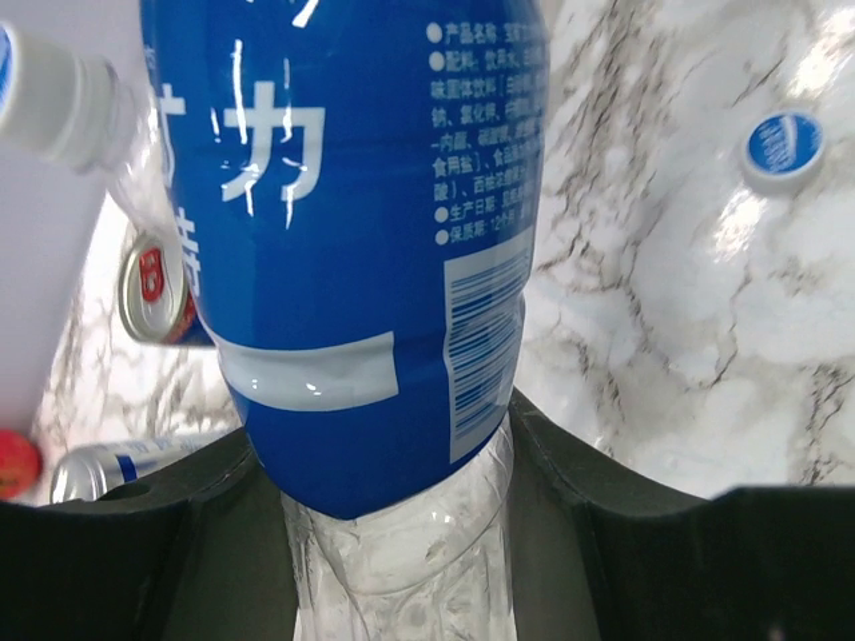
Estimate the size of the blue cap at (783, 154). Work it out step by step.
Physical size ≈ 3.4 cm
Endpoints: (783, 112), (783, 192)
Size in the image = 192 - 112 = 80 px
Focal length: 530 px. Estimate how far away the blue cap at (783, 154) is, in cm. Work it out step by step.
Depth = focal length · physical size / size in the image = 530 · 3.4 / 80 = 22.5 cm
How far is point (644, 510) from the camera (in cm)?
6.0
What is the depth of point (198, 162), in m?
0.06
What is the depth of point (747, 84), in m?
0.23
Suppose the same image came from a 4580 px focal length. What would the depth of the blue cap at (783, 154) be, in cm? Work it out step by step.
Depth = focal length · physical size / size in the image = 4580 · 3.4 / 80 = 194.7 cm
